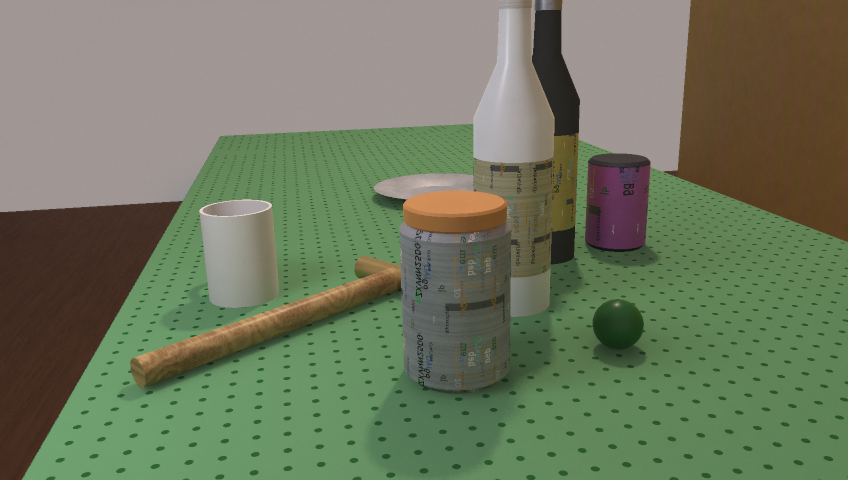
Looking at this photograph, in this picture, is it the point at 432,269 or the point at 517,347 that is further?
the point at 517,347

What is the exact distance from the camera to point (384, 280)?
0.751 metres

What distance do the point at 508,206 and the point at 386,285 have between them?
6.32 inches

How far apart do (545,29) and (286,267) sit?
401 mm

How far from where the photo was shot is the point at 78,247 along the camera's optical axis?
13.698 ft

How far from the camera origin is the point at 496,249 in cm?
53.3

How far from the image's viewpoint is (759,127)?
14.543ft

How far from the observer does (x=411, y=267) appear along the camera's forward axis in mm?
542

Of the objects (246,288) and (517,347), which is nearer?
(517,347)

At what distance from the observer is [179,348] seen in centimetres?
59.4

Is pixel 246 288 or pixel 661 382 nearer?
pixel 661 382

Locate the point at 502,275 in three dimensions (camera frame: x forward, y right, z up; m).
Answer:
(0.544, 0.059, -0.026)

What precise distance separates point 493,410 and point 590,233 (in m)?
0.424

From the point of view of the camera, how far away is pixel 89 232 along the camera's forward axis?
448.2cm

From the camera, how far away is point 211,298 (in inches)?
29.73

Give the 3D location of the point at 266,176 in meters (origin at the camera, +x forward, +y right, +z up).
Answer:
(1.395, -0.301, 0.121)

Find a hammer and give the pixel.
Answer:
(267, 323)

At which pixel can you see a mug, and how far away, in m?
[239,253], 0.727 m

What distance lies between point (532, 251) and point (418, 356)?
0.607ft
